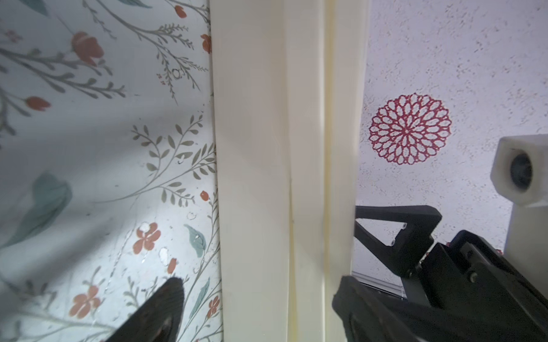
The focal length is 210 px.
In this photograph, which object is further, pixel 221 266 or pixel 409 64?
pixel 409 64

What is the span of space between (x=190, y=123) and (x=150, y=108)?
3.0 cm

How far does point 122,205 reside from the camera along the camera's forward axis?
10.2 cm

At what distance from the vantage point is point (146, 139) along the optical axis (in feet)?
0.371

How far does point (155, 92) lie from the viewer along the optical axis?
0.116 metres

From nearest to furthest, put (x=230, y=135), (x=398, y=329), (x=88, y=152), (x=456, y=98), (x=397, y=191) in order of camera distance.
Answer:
(x=398, y=329) < (x=88, y=152) < (x=230, y=135) < (x=456, y=98) < (x=397, y=191)

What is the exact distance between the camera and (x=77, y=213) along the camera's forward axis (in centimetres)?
8.6

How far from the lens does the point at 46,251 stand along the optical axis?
78 mm

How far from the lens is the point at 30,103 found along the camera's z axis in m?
0.072

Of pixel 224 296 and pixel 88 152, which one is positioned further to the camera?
pixel 224 296

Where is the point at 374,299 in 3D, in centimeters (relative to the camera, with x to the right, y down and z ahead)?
(3.7, 4.4, 7.7)

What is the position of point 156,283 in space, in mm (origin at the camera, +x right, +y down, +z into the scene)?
(-73, 65, 124)

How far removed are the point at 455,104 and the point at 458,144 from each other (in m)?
0.087

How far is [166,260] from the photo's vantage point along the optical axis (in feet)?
0.430

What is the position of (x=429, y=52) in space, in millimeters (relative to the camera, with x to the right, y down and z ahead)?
(342, -245, 464)

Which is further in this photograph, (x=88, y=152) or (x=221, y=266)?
(x=221, y=266)

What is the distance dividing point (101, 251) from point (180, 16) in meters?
0.135

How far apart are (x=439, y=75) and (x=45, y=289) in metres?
0.650

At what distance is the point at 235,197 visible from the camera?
158mm

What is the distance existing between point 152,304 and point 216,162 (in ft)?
0.350

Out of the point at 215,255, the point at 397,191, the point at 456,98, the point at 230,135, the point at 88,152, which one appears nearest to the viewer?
the point at 88,152

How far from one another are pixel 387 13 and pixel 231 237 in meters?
0.573

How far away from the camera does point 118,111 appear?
0.099m
